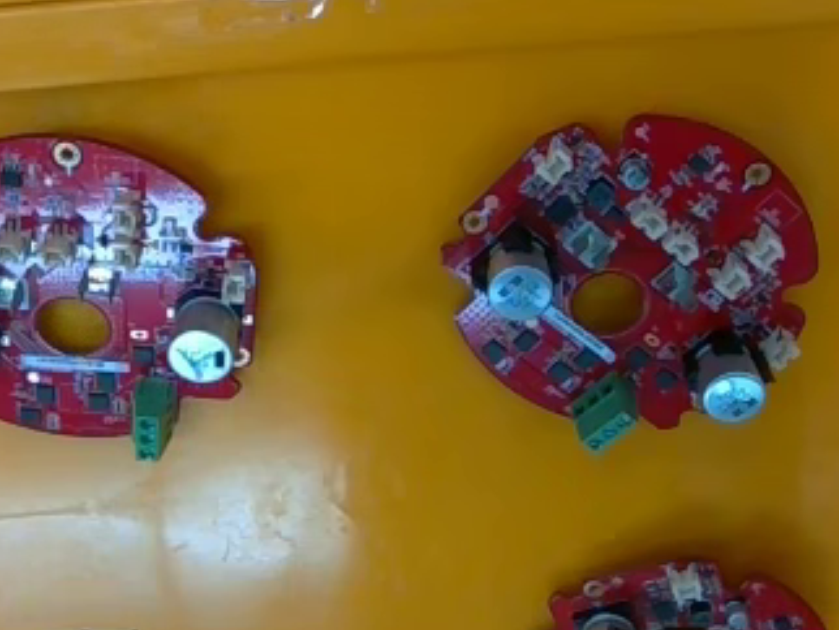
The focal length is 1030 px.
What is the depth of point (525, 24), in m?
0.18
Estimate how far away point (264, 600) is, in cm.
30.3
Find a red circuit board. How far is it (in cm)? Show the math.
Position in the image: (699, 209)
Endpoints: (475, 353), (788, 182)
Size in the image = √((788 - 475)² + (353 - 182)²) = 357 px
True size ≈ 9.0 cm
Distance from the camera = focal length × true size / size in the image = 1030 × 9.0 / 357 = 26.0 cm
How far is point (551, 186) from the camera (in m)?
0.25
